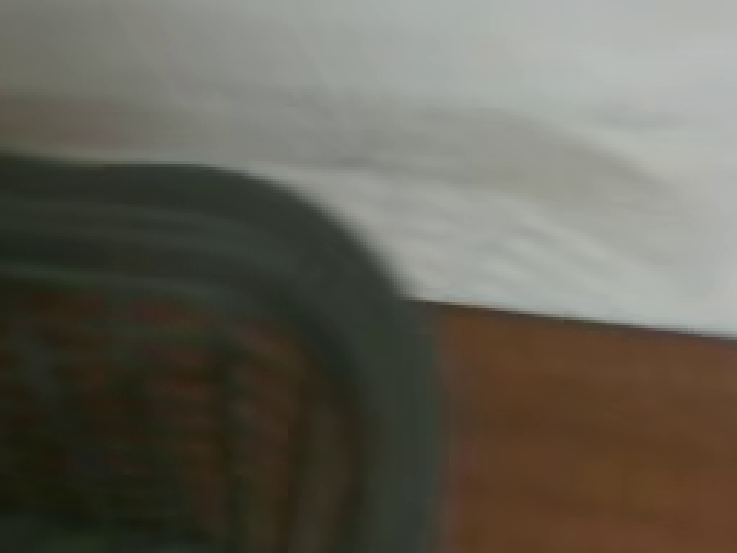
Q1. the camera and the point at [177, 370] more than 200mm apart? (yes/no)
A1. yes

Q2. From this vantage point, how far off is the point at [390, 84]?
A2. 417mm

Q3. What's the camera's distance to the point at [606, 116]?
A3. 419mm

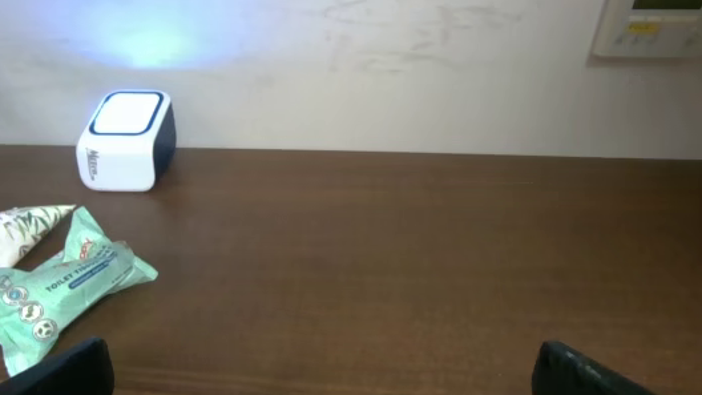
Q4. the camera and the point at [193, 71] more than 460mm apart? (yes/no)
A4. yes

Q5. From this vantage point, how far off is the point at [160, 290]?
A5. 353mm

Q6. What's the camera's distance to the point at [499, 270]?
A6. 404mm

